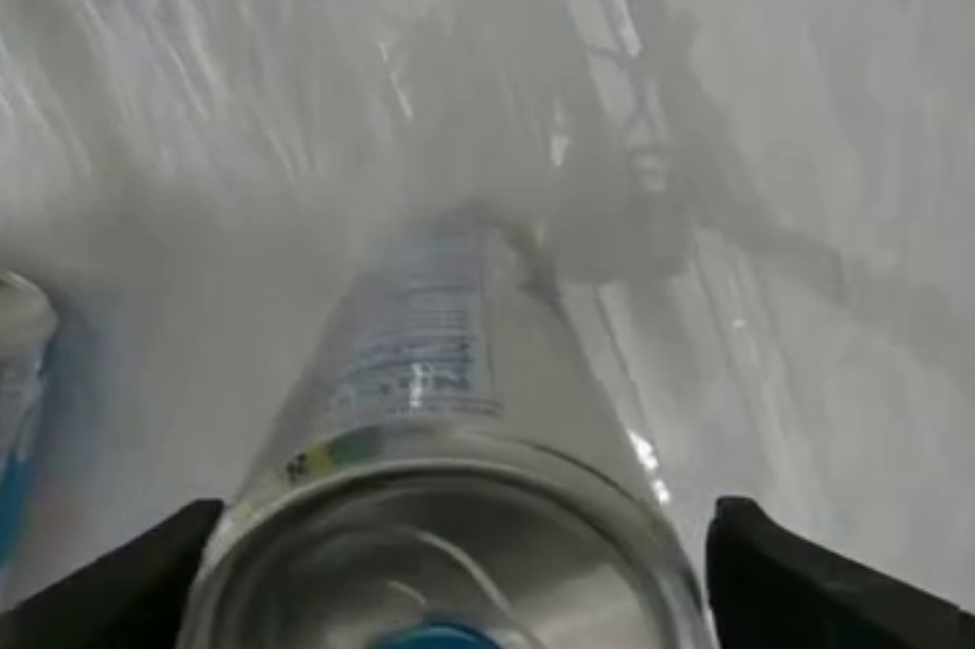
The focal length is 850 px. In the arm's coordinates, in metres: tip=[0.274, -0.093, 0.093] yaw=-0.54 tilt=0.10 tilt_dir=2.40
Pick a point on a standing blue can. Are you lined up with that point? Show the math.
Standing blue can: pixel (441, 548)
Spot straight below the gripper: (472, 545)
Gap right in the image: about -0.002 m
Gap up in the image: about 0.014 m
Image right, in the arm's axes = (cos(yaw), sin(yaw)) = (cos(-0.54), sin(-0.54)) = (0.858, -0.514)
Image up, in the arm's axes = (-sin(yaw), cos(yaw)) = (0.514, 0.858)
Move = gap right * image right + gap up * image up = -0.002 * (0.858, -0.514) + 0.014 * (0.514, 0.858) = (0.005, 0.013) m
Goal = tip + move = (0.274, -0.093) + (0.005, 0.013) = (0.279, -0.080) m
Length of the move = sqrt(0.005^2 + 0.013^2) = 0.014 m
Lined up (within 0.02 m)? 0.014 < 0.02, so yes
